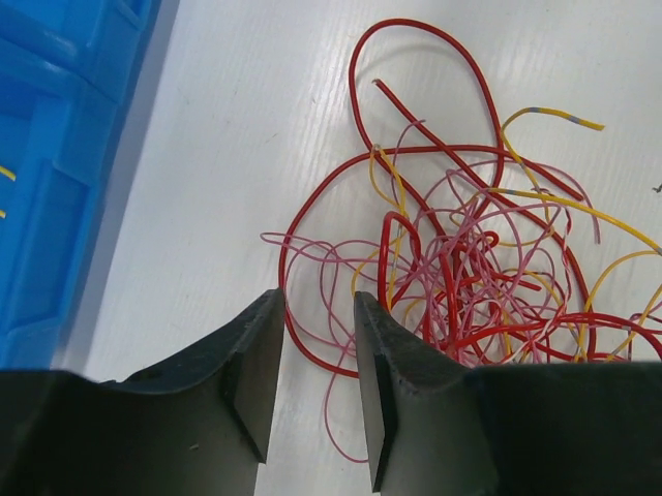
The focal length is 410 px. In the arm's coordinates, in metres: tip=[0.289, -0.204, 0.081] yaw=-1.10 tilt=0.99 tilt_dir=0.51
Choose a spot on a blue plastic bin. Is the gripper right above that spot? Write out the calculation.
Blue plastic bin: at (65, 88)
Going straight down, the gripper lands at: (329, 296)
Gap right in the image ≈ -0.106 m
Gap up in the image ≈ 0.087 m
Image right, in the arm's axes = (cos(yaw), sin(yaw)) = (cos(-1.10), sin(-1.10)) = (0.454, -0.891)
Image up, in the arm's axes = (-sin(yaw), cos(yaw)) = (0.891, 0.454)
Move = gap right · image right + gap up · image up = -0.106 · (0.454, -0.891) + 0.087 · (0.891, 0.454) = (0.029, 0.134) m
Target = tip + move = (0.289, -0.204) + (0.029, 0.134) = (0.318, -0.070) m
Length of the move = √(0.029² + 0.134²) = 0.137 m
Lined up (within 0.02 m)? 0.137 ≥ 0.02, so no
